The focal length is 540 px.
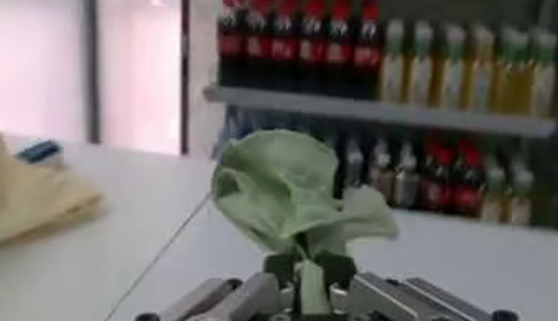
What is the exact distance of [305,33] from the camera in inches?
51.37

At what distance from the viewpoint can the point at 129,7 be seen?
197.2 centimetres

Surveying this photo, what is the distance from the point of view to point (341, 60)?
131.3 centimetres

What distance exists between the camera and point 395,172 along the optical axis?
4.555 feet

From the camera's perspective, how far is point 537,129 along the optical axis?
127.2 cm

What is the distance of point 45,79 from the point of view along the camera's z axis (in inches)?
80.63

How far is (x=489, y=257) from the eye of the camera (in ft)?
1.732

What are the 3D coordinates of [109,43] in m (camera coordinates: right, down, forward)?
(-0.644, -0.444, 2.029)

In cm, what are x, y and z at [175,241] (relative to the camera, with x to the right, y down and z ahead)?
(-9.9, 7.7, 52.4)

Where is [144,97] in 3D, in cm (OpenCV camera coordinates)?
(-52.0, -24.2, 207.7)

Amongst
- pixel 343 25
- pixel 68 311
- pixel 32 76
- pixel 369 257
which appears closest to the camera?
pixel 68 311

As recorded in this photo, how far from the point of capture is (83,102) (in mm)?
2063

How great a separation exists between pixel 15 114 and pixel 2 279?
1.863 metres

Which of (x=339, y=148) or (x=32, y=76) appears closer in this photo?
(x=339, y=148)

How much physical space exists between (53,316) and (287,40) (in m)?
1.007

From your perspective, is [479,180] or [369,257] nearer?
[369,257]

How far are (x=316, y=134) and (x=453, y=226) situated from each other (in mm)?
974

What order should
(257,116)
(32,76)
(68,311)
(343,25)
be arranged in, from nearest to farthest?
(68,311)
(343,25)
(257,116)
(32,76)

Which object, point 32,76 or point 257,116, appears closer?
point 257,116

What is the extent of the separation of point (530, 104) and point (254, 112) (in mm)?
758

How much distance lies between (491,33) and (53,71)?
1.567 m

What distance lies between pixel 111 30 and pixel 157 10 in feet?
0.671

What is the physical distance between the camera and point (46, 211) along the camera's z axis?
516 millimetres
